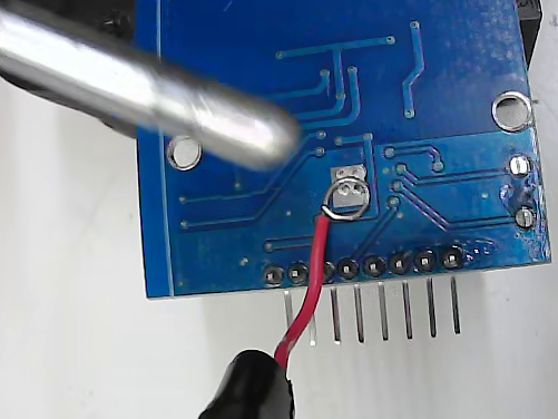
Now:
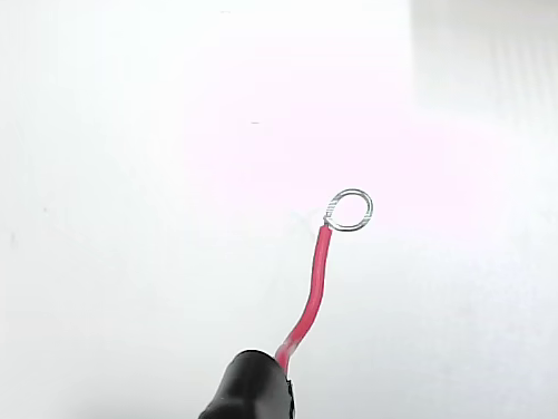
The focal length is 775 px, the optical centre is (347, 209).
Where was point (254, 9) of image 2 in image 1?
[39, 293]
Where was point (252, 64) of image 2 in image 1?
[52, 369]
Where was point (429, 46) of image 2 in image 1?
[221, 330]
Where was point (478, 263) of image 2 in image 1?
out of view
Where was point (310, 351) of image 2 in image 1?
out of view
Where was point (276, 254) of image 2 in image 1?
out of view
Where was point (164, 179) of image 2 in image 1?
out of view
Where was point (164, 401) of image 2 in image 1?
out of view
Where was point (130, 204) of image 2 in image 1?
out of view
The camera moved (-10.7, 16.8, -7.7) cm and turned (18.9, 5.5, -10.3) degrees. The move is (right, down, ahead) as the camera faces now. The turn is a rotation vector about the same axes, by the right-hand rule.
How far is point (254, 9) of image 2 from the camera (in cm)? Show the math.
Same point in image 1: (39, 293)
Lens distortion: too large to triangulate
Estimated depth ≈ 30.0 cm
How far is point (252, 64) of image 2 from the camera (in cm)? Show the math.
Same point in image 1: (52, 369)
Lens distortion: too large to triangulate
Estimated depth ≈ 28.8 cm
